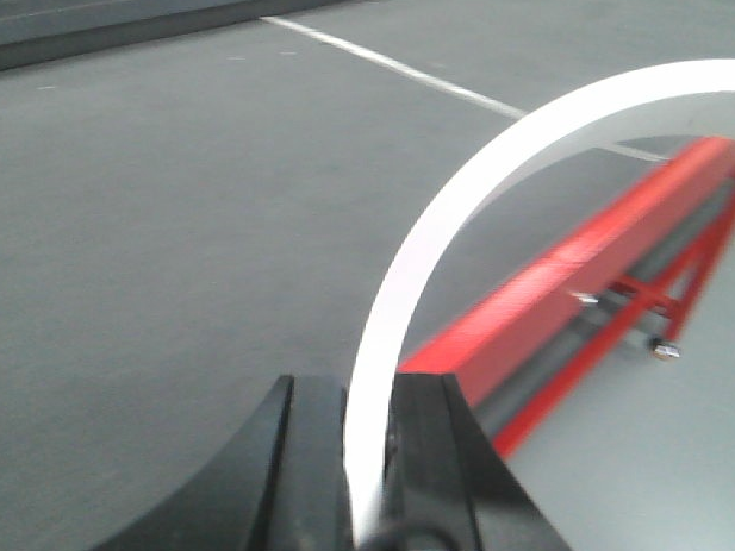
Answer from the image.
- How far into the scene is the PVC pipe at (471,192), counting from the camera? A rough figure will do. Answer in a sentence.
- The camera is separated from the PVC pipe at (471,192) by 0.13m.
- What is the distance between the camera and the dark grey desk at (168,226)? A rough figure will do. Answer in a sentence.
- The z-distance from the camera to the dark grey desk at (168,226) is 0.58m.
- Which is at less depth: pixel (48,29) or pixel (280,425)? Answer in a sentence.
- Between pixel (48,29) and pixel (280,425), the one more in the foreground is pixel (280,425).
- Estimate the camera's range to pixel (646,186). A rough figure will do. Answer in a sentence.
- The camera sees pixel (646,186) at a depth of 0.61m.
